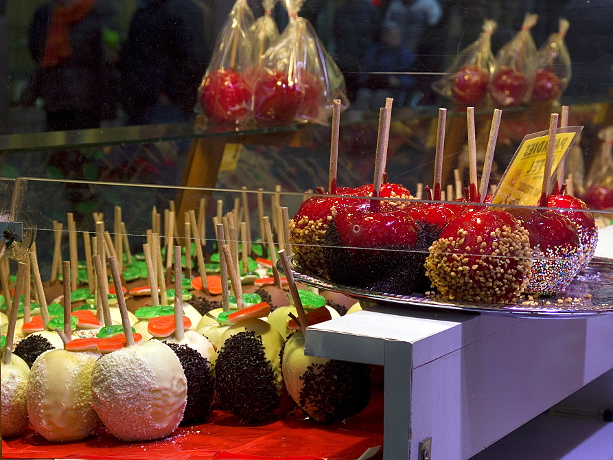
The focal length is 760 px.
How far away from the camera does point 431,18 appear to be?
1.05 m

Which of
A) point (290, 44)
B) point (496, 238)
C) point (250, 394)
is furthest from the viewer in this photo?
point (290, 44)

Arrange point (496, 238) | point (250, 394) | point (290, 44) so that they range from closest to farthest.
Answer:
point (496, 238) → point (250, 394) → point (290, 44)

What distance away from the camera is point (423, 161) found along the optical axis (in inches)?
46.5

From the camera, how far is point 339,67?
1140mm

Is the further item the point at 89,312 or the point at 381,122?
the point at 89,312

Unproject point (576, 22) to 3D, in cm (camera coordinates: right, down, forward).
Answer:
(36, -28, 102)

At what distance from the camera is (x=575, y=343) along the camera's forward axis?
3.51 feet

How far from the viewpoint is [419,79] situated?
1080 millimetres

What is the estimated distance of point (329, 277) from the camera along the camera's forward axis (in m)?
0.95

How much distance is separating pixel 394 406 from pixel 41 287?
1.96 feet

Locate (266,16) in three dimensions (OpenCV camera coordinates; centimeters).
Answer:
(-6, -32, 115)

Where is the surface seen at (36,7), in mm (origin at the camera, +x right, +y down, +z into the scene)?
(-329, -272, 939)

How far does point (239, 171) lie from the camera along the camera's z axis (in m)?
1.10

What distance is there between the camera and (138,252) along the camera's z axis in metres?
1.50

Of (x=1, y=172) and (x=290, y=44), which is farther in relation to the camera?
(x=290, y=44)

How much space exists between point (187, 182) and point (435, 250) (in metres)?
0.30

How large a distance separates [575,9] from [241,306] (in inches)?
25.0

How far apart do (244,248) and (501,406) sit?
2.23 feet

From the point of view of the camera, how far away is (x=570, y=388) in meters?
1.06

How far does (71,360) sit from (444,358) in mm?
468

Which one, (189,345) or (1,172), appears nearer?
(1,172)

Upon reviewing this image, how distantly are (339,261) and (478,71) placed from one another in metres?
0.40
